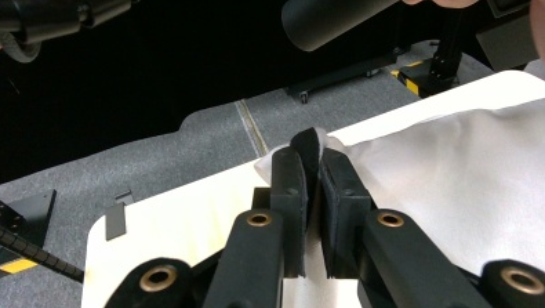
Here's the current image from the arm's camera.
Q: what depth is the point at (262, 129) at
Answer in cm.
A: Somewhere near 138.6 centimeters.
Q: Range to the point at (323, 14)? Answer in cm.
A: Close to 11.8 centimeters.
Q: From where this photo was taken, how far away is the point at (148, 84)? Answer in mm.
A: Close to 1113 millimeters.
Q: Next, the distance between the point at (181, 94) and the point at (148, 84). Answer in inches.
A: The distance is about 5.1 inches.
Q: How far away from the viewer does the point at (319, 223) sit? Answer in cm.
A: Close to 9.1 centimeters.
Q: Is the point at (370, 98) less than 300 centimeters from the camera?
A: Yep
